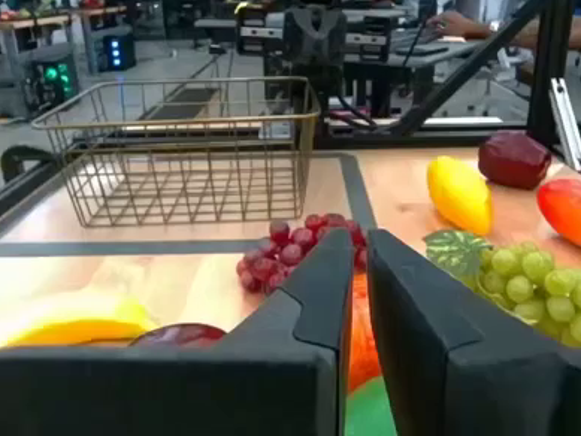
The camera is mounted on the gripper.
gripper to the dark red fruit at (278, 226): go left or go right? Left
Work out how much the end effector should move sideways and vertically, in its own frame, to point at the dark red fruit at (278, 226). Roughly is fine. Left 2 inches, then down 5 inches
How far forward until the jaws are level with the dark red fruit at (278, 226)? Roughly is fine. About 11 inches
